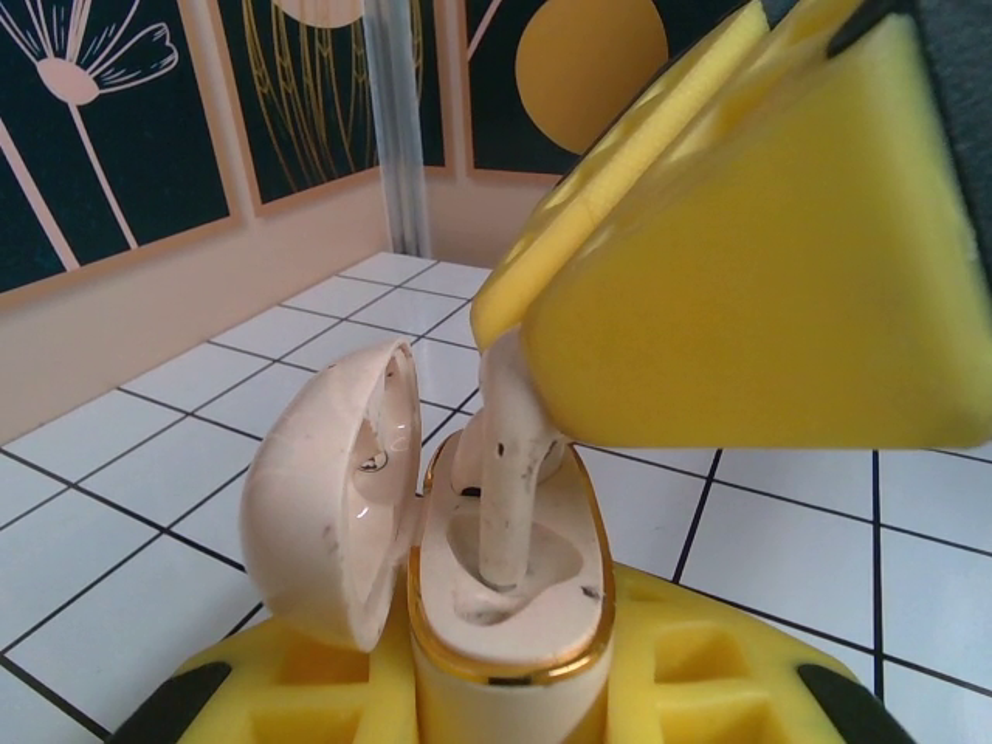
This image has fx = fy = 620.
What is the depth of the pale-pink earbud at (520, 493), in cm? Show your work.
Actual span: about 2.7 cm
Edges: (519, 585), (522, 346)
Apparent span = sqrt((522 - 519)^2 + (585 - 346)^2) = 239 px
Distance from the camera = focal length * actual span / apparent span = 620 * 2.7 / 239 = 7.0 cm
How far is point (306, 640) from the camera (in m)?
0.071
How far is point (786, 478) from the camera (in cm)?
41.4
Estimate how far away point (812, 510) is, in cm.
38.7
